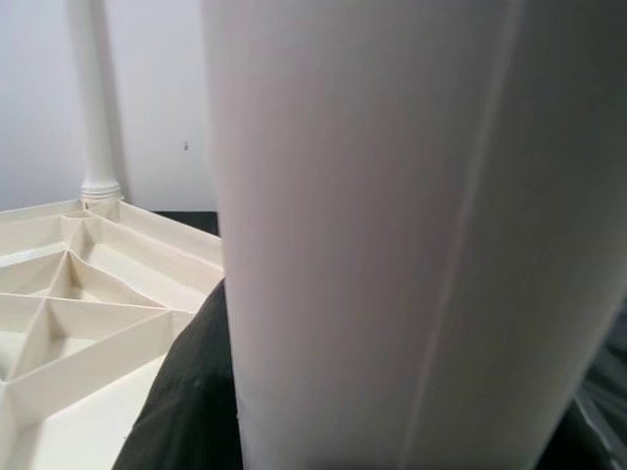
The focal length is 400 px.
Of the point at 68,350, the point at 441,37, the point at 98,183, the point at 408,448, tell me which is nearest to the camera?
the point at 441,37

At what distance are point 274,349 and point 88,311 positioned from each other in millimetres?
283

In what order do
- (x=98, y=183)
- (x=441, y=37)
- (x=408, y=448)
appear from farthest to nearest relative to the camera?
(x=98, y=183)
(x=408, y=448)
(x=441, y=37)

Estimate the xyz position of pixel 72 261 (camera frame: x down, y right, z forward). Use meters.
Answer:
(0.030, -0.230, 0.369)

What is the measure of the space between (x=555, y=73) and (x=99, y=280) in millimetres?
385

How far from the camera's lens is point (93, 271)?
0.356 m

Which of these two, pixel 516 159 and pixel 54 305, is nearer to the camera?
pixel 516 159

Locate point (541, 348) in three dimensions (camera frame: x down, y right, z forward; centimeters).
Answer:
(1.7, 3.2, 5.6)

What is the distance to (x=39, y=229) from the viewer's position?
476 mm

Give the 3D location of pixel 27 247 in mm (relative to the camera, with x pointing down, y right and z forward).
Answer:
(20, -335, 454)

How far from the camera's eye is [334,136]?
4.7 centimetres

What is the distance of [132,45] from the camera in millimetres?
538

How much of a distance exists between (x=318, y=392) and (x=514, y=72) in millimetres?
51

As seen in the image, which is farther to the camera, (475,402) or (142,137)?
(142,137)

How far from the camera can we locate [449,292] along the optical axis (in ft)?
0.169

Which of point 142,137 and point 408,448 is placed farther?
point 142,137

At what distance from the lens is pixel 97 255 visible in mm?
438

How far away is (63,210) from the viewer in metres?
0.521

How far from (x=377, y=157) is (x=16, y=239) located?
54.0cm

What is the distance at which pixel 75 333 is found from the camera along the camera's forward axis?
0.292 meters

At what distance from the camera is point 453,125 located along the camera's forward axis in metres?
0.044

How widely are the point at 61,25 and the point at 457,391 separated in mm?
646

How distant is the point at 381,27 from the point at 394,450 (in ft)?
0.202
